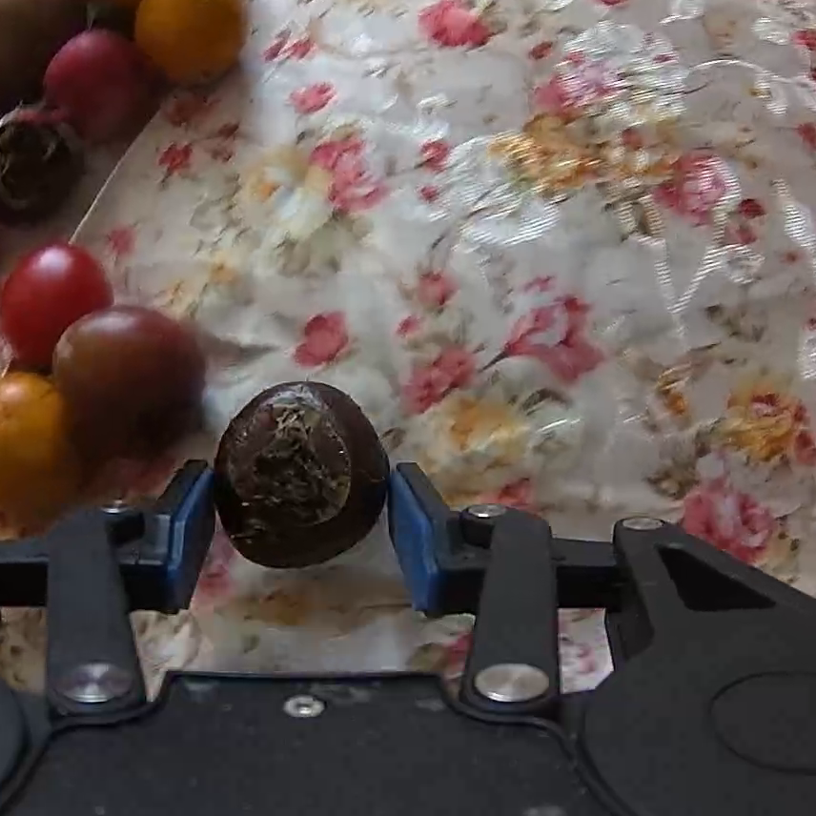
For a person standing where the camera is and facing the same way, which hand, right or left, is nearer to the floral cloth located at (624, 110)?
Right.
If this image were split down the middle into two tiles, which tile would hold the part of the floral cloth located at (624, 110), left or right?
Right.
